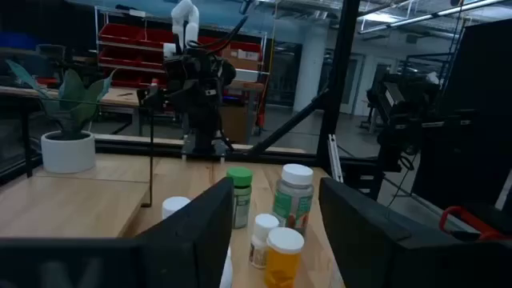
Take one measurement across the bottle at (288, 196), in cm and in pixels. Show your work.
Real size ≈ 5.6 cm
Edge pixels: (275, 193), (311, 201)
Size in the image = √((311 - 275)² + (201 - 193)²) = 37 px
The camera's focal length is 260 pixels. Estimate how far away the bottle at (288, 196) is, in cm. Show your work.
Depth = focal length × real size / size in the image = 260 × 5.6 / 37 = 39.4 cm
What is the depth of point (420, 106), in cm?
66.6
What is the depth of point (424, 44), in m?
4.465
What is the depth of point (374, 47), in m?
4.405
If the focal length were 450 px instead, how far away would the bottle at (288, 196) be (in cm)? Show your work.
Depth = focal length × real size / size in the image = 450 × 5.6 / 37 = 68.1 cm
